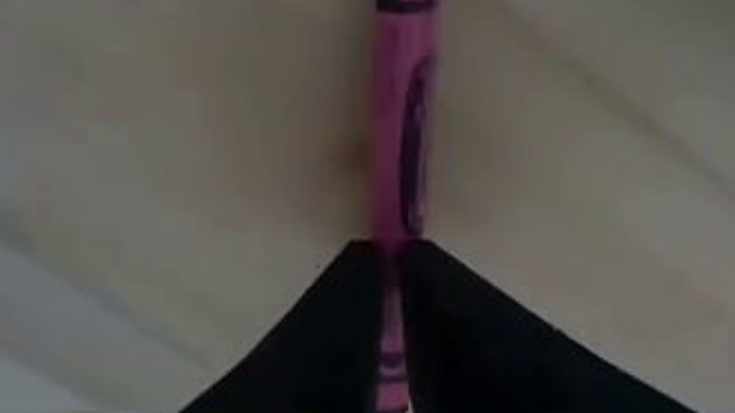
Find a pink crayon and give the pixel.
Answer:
(400,116)

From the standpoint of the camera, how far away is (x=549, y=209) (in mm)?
121

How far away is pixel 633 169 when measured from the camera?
0.118 m

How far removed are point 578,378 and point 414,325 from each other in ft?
0.090

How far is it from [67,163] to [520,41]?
2.90 inches

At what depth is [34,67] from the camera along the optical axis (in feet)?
0.349

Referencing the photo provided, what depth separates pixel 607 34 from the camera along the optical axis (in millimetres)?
109

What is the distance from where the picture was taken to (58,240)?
119 millimetres

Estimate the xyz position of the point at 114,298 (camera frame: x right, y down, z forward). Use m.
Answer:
(-0.044, 0.016, 0.124)

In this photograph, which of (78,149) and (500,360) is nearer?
(500,360)

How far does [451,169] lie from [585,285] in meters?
0.032

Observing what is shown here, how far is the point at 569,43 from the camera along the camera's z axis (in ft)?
0.358

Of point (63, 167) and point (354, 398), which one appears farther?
point (63, 167)

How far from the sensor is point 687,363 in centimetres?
13.5

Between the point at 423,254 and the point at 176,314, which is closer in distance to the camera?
the point at 423,254

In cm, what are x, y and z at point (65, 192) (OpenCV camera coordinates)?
(-4.9, -0.2, 11.5)

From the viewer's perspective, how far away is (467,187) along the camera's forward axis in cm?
11.8
